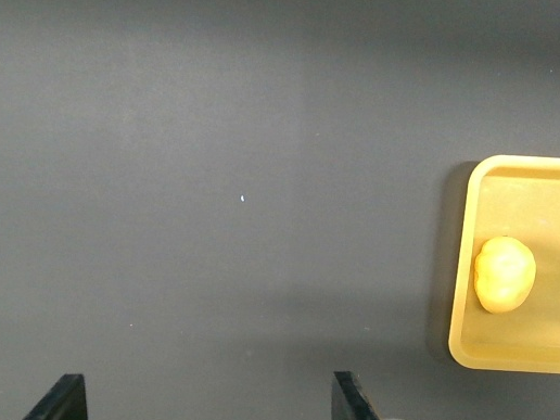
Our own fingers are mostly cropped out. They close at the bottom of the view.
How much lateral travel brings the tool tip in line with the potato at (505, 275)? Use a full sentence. The arm's lateral step to align the jaws with the potato at (505, 275) is 31.6 centimeters to the right.
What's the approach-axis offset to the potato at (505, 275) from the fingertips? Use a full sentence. Depth-wise, along the approach, the potato at (505, 275) lies in front of the fingers by 31.3 centimeters.
